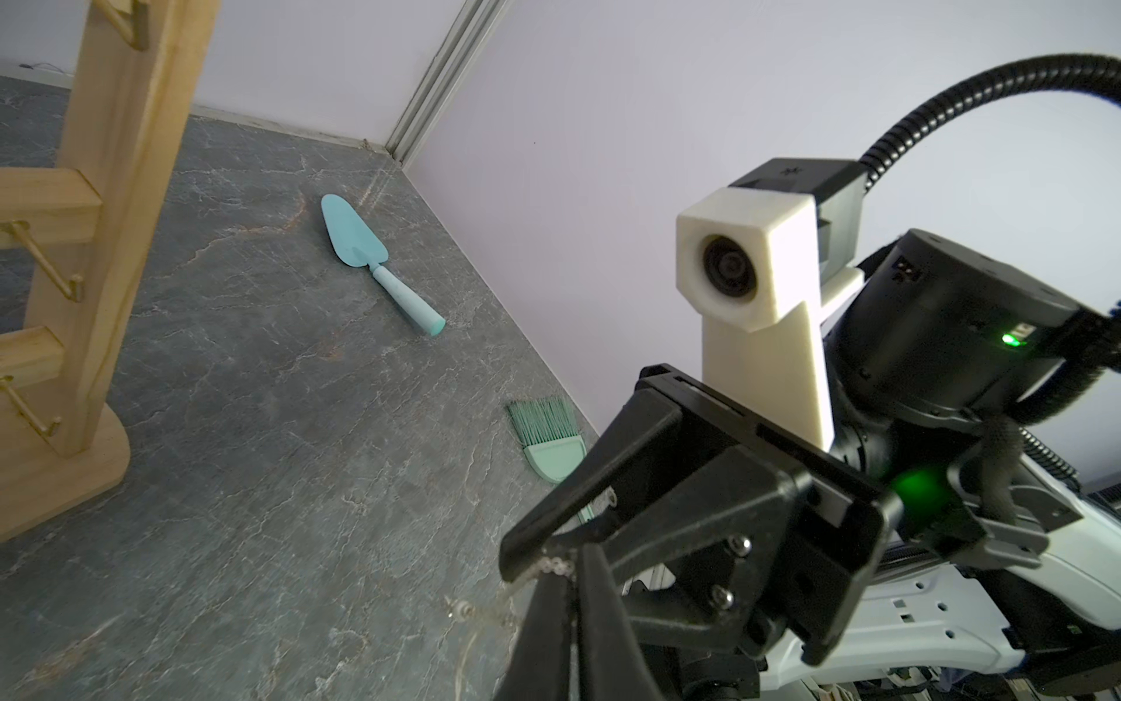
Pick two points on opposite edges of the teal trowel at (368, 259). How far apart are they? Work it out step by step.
True size ≈ 19.4 cm
Edges: (321, 203), (432, 335)
Size in pixels = √((432 − 321)² + (335 − 203)²) = 172 px
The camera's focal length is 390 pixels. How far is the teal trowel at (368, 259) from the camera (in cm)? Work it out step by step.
Depth = focal length × true size ÷ size in pixels = 390 × 19.4 ÷ 172 = 44.0 cm
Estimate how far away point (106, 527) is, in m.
0.225
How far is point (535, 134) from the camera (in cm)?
64.3
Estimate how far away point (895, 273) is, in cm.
13.9
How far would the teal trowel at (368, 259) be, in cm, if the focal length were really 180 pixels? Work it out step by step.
Depth = focal length × true size ÷ size in pixels = 180 × 19.4 ÷ 172 = 20.3 cm
